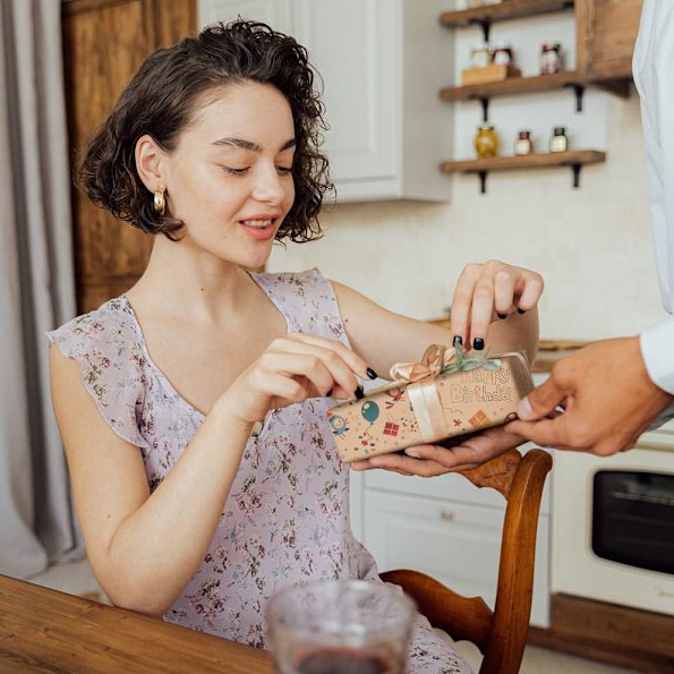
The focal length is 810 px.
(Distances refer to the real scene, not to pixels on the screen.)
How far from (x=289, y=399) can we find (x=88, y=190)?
69 centimetres

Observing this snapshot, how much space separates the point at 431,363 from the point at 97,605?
0.46 metres

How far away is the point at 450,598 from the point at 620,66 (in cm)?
164

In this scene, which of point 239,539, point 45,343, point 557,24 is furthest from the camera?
point 45,343

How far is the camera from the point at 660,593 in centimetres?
211

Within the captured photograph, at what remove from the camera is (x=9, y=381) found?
299 centimetres

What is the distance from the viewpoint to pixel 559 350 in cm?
244

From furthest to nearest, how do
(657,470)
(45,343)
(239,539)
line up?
(45,343) → (657,470) → (239,539)

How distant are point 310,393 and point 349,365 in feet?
0.25

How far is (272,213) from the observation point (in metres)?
1.22

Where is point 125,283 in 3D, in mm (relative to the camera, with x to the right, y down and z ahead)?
(-867, -218, 3320)

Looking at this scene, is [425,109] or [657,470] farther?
[425,109]

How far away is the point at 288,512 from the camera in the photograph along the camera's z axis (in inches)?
47.1

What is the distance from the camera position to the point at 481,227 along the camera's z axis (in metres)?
2.77

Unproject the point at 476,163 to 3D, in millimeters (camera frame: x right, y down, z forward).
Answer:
(452, -563, 2633)

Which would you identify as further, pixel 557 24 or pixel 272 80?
pixel 557 24

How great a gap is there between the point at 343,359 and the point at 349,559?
46cm

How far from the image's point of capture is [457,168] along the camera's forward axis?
105 inches

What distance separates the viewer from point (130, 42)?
3227 mm

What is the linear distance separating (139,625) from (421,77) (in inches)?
86.0

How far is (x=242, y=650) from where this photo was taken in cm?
73

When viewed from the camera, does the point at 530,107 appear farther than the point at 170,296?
Yes

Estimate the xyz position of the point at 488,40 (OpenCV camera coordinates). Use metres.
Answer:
(0.50, -0.98, 2.68)
